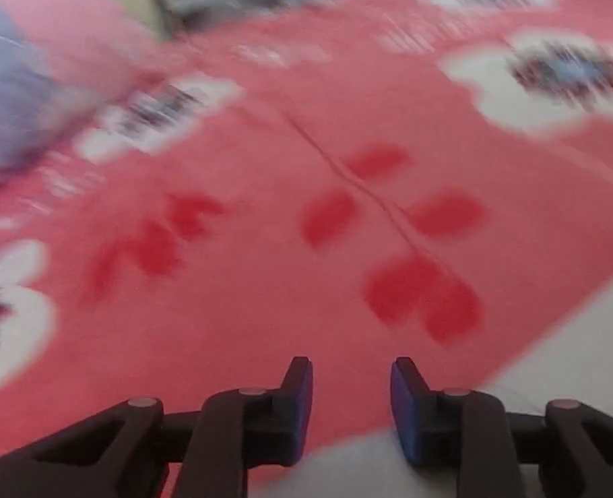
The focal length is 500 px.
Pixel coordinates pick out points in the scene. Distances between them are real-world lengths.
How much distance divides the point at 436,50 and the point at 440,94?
0.14 metres

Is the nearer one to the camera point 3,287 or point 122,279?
point 122,279

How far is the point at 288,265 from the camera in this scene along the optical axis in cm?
29.2

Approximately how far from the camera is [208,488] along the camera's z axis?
0.07 metres

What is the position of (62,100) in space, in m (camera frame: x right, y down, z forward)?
(-0.337, -0.202, 0.613)

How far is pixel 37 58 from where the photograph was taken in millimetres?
561

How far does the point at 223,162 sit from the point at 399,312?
25.7 centimetres

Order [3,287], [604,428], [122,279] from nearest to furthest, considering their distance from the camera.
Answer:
1. [604,428]
2. [122,279]
3. [3,287]

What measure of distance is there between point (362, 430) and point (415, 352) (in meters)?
0.04

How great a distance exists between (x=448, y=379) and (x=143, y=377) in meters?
0.15

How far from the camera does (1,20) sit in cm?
51.3

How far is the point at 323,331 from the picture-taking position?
242mm

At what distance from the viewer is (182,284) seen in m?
0.31

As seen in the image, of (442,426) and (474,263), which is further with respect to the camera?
(474,263)

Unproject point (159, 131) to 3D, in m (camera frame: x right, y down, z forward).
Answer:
(-0.175, -0.137, 0.568)

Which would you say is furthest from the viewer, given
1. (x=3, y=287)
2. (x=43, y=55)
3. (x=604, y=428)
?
(x=43, y=55)

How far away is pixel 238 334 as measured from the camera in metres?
0.26

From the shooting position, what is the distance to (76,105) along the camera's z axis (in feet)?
2.09

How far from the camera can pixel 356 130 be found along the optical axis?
413mm

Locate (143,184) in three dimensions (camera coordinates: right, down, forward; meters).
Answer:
(-0.151, -0.059, 0.449)

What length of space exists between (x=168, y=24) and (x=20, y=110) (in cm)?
151.9

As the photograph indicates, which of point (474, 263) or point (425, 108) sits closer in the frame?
point (474, 263)

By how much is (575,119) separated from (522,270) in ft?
0.59
